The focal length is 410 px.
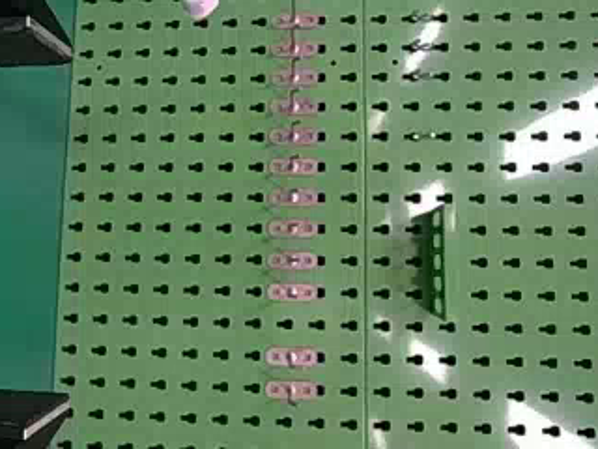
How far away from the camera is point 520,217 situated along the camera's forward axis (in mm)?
647

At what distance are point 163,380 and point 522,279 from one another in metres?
0.595

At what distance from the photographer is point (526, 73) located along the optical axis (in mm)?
667

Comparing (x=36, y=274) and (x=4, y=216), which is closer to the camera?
(x=4, y=216)

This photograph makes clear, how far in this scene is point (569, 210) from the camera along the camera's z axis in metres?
0.647

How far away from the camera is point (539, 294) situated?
0.657 m

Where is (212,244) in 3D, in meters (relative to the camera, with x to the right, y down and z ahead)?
(-0.141, 0.032, 0.645)

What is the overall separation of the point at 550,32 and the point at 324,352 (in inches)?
24.73

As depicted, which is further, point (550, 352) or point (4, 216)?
point (550, 352)

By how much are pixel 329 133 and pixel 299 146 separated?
0.173 feet

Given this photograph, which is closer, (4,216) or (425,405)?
(4,216)

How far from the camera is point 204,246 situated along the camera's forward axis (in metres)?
0.645

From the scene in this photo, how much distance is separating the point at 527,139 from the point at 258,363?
0.552 m

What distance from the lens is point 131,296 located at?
25.11 inches

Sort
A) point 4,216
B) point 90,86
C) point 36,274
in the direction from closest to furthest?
point 4,216, point 36,274, point 90,86

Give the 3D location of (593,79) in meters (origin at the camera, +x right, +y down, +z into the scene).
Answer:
(0.466, -0.230, 0.665)

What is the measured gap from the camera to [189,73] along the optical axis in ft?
2.202

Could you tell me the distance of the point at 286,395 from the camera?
0.619m

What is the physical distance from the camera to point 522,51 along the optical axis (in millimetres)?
671

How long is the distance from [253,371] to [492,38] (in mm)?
659

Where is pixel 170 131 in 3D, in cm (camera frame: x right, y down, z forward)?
(-21.4, -15.4, 66.2)

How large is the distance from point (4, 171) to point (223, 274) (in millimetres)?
345

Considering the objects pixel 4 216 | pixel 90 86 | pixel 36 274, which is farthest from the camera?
pixel 90 86
